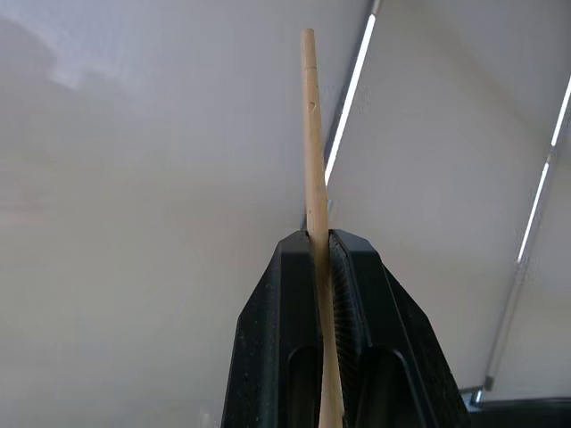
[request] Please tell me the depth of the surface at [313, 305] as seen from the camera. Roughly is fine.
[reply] 0.06 metres
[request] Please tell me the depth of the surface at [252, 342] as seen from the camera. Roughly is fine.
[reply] 0.06 metres
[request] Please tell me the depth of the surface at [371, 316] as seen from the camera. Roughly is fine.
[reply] 0.06 metres
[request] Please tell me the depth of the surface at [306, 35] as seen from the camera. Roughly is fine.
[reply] 0.13 metres
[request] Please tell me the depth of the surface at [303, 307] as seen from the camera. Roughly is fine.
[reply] 0.06 metres
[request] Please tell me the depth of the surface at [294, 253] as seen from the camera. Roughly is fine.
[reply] 0.08 metres
